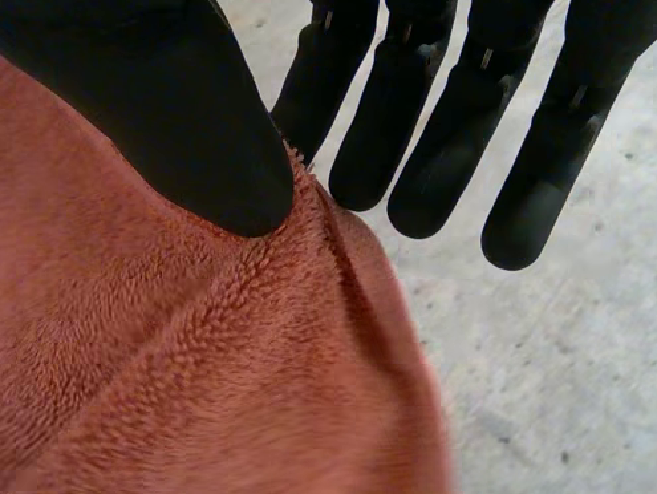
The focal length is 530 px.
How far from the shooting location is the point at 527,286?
0.59 m

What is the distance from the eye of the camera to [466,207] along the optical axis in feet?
2.05

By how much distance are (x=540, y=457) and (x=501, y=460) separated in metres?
0.04

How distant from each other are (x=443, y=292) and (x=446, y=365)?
81 mm

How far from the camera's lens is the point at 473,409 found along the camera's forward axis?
532 millimetres

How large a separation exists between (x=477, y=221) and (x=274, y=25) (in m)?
0.39

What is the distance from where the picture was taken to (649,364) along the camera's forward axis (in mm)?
554

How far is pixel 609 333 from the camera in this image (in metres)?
0.57

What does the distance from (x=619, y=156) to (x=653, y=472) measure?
381 mm

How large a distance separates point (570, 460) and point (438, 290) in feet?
0.71

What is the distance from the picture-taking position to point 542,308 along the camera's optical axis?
0.58 meters

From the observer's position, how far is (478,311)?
574 millimetres

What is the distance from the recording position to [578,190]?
0.64m

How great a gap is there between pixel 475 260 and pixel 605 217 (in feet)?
0.59

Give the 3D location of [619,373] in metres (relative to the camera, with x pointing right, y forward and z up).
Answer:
(0.315, 0.549, -0.138)

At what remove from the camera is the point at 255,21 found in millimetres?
731

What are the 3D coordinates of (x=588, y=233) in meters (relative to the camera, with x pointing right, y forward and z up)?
(0.313, 0.615, 0.017)

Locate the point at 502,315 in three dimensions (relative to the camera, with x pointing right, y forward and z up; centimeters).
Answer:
(19.3, 57.2, -7.6)
